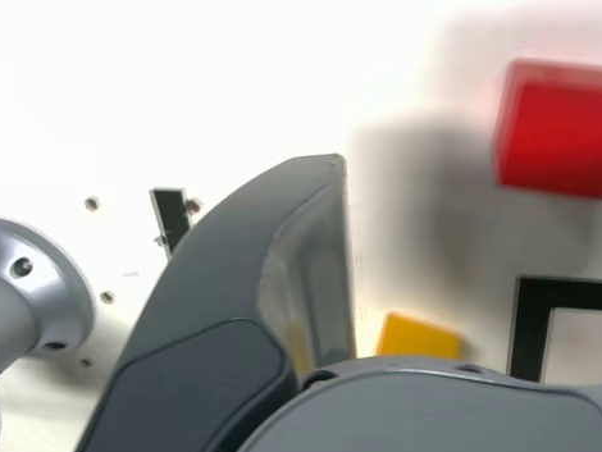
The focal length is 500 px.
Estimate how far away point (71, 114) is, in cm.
26.0
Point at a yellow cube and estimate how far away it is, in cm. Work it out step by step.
Position in the image: (419, 338)
Edge pixels: (380, 333), (461, 337)
Size in the image = √((461 - 380)² + (337 - 333)²) = 81 px
Physical size ≈ 4.3 cm
Depth = focal length × physical size / size in the image = 500 × 4.3 / 81 = 26.5 cm
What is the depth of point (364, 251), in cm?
25.7
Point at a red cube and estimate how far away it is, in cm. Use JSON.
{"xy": [570, 129], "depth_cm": 16.8}
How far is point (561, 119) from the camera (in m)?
0.167
